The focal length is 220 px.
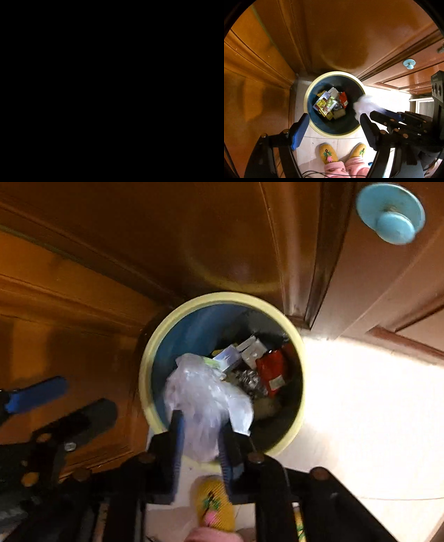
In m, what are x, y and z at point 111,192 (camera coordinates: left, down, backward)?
(0.074, -0.121, -0.100)

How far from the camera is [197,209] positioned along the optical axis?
0.122 m

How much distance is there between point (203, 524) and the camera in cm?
43.4

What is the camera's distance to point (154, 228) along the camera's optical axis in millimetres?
155

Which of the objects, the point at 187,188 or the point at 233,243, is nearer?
the point at 187,188

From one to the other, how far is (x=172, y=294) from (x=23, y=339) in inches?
11.02

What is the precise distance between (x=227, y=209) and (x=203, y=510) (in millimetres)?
595

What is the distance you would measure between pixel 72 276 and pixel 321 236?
0.988ft

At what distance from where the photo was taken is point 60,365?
0.809 ft

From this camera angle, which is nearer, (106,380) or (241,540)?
(106,380)

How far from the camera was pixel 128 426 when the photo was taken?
1.385 ft

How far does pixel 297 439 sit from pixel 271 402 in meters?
0.134

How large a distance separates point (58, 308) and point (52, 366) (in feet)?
0.273

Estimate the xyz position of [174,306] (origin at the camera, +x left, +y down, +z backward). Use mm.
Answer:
(113, -135, -498)

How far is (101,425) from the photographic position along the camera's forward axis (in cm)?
10.3

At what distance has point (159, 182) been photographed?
3.68 inches

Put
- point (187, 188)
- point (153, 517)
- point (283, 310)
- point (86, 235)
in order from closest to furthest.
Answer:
point (187, 188) → point (86, 235) → point (283, 310) → point (153, 517)

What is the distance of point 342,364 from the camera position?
427 mm

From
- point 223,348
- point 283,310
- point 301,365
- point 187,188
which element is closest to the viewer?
point 187,188

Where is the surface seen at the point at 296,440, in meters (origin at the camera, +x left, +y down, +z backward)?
(-0.175, 0.183, -0.456)

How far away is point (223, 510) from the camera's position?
0.449 metres

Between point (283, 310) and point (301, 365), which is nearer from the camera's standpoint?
point (301, 365)

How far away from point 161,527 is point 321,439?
0.564 m
